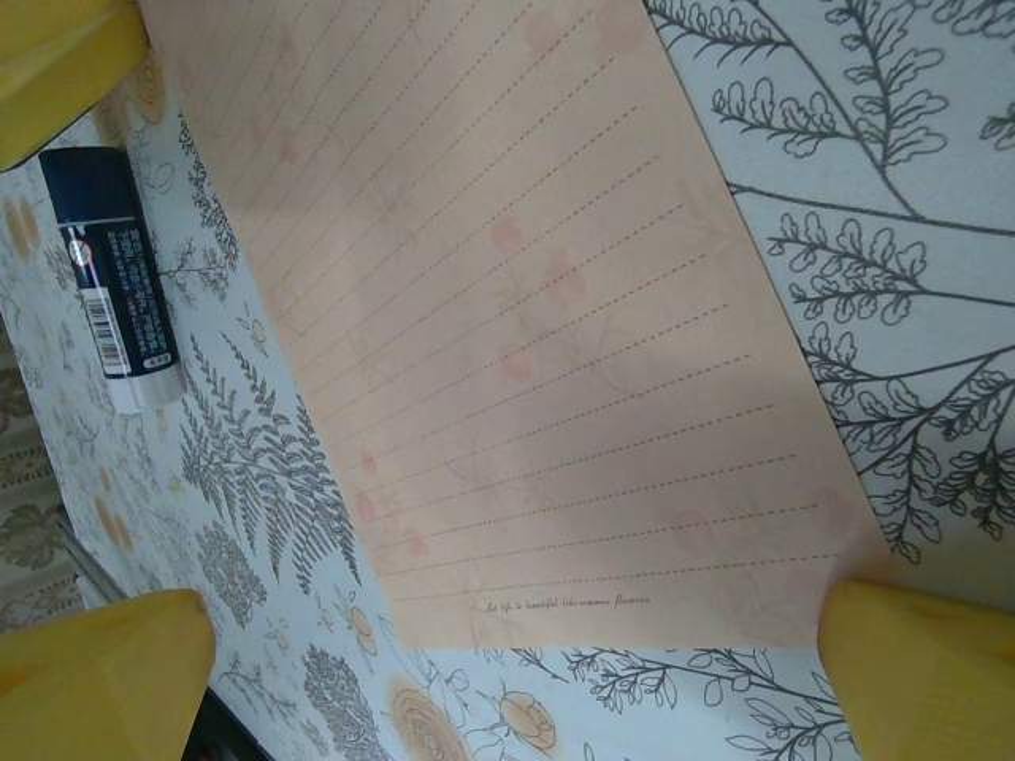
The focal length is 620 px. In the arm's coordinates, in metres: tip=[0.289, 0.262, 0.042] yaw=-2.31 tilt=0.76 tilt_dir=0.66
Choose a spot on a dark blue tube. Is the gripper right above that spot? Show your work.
Dark blue tube: at (116, 278)
Going straight down, the gripper lands at: (631, 531)
Error right in the picture ≈ -0.205 m
Error up in the picture ≈ 0.031 m
Picture right, in the arm's axes = (cos(yaw), sin(yaw)) = (cos(-2.31), sin(-2.31)) = (-0.674, -0.739)
Picture up, in the arm's axes = (-sin(yaw), cos(yaw)) = (0.739, -0.674)
Move = error right × picture right + error up × picture up = -0.205 × (-0.674, -0.739) + 0.031 × (0.739, -0.674) = (0.161, 0.131) m
Target = tip + move = (0.289, 0.262) + (0.161, 0.131) = (0.450, 0.393) m
Length of the move = √(0.161² + 0.131²) = 0.208 m
Lined up (within 0.02 m)? 0.208 ≥ 0.02, so no
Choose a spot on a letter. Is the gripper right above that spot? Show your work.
Letter: at (524, 316)
Going straight down, the gripper lands at: (631, 531)
Error right in the picture ≈ -0.024 m
Error up in the picture ≈ 0.037 m
Picture right, in the arm's axes = (cos(yaw), sin(yaw)) = (cos(-2.31), sin(-2.31)) = (-0.674, -0.739)
Picture up, in the arm's axes = (-sin(yaw), cos(yaw)) = (0.739, -0.674)
Move = error right × picture right + error up × picture up = -0.024 × (-0.674, -0.739) + 0.037 × (0.739, -0.674) = (0.044, -0.007) m
Target = tip + move = (0.289, 0.262) + (0.044, -0.007) = (0.333, 0.255) m
Length of the move = √(0.044² + (-0.007)²) = 0.045 m
Lined up (within 0.02 m)? 0.045 ≥ 0.02, so no
